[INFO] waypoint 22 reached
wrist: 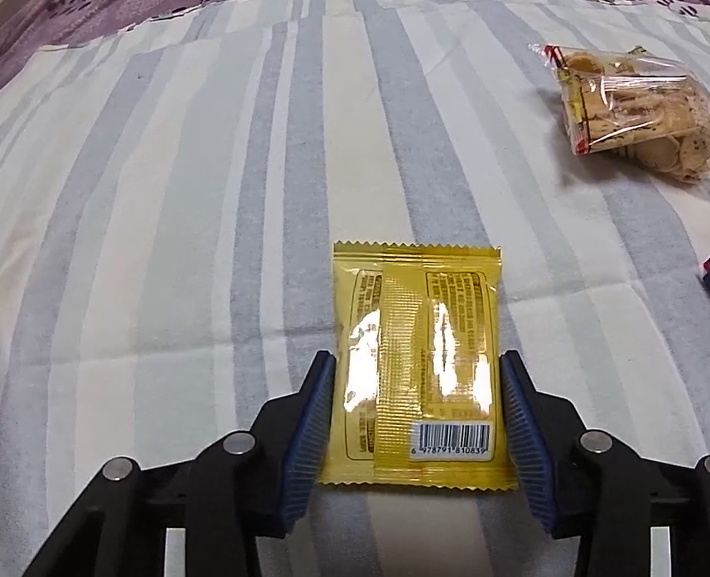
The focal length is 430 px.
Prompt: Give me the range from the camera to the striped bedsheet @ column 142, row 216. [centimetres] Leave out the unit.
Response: 18.0

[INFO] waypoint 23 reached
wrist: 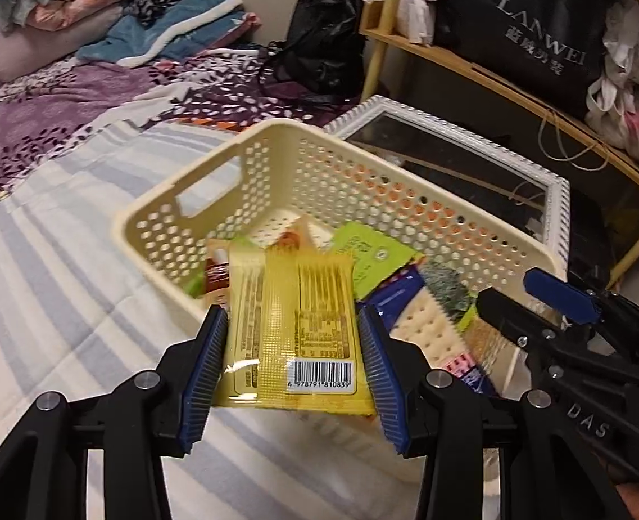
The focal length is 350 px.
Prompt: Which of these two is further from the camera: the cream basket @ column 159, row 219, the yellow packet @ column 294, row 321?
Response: cream basket

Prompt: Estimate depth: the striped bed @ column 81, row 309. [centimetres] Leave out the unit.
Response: 26.0

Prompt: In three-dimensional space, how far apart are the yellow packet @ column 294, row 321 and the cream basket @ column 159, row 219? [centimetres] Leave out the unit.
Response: 16.5

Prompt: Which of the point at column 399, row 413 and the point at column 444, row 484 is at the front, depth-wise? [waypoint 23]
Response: point at column 444, row 484

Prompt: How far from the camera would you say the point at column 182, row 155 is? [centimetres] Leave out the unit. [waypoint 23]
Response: 43.2

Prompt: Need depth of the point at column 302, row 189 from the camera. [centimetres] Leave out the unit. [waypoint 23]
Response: 34.0

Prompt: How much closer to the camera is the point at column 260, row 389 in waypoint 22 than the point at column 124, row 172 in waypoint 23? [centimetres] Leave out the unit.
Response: 27.3

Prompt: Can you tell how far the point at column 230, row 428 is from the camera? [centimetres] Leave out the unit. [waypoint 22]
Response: 13.0

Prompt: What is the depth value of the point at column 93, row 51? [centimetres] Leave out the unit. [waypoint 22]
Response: 40.5

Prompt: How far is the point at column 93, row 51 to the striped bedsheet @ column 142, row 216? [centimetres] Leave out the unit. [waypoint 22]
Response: 42.1

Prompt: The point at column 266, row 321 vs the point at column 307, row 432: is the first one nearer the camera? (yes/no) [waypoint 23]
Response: Yes

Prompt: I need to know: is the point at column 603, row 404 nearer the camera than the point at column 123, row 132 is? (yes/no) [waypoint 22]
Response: Yes

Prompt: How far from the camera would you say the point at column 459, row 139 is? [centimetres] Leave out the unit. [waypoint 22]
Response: 18.3

